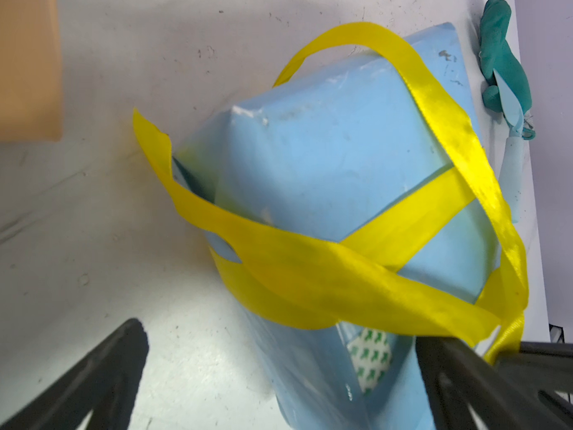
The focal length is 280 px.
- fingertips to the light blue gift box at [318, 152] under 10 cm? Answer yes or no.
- yes
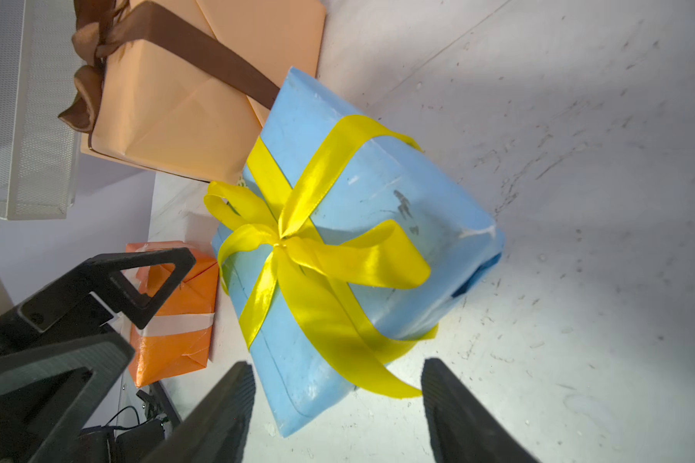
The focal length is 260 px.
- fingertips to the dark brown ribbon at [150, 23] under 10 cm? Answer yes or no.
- no
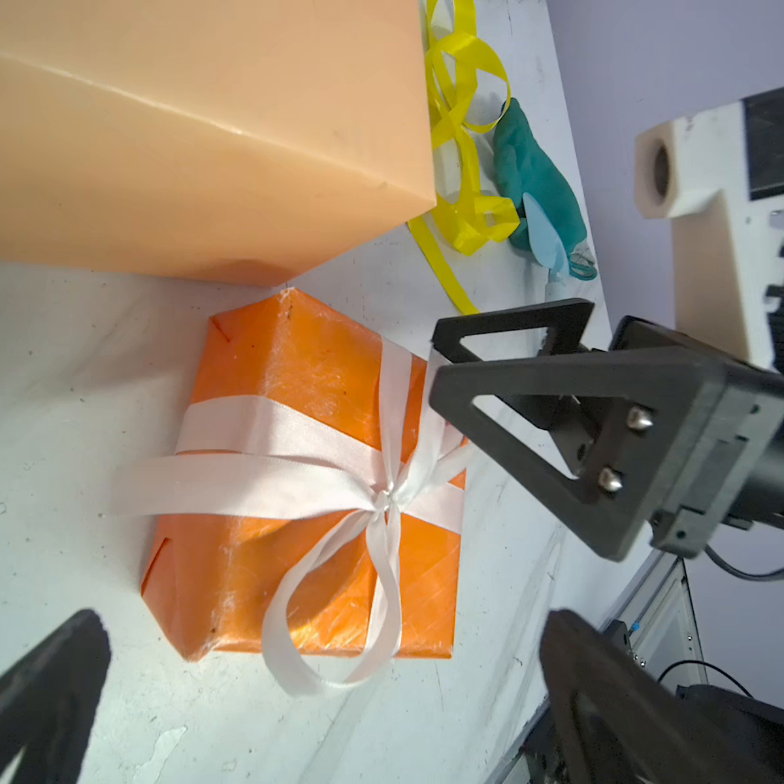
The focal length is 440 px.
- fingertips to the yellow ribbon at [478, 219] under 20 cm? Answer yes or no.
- no
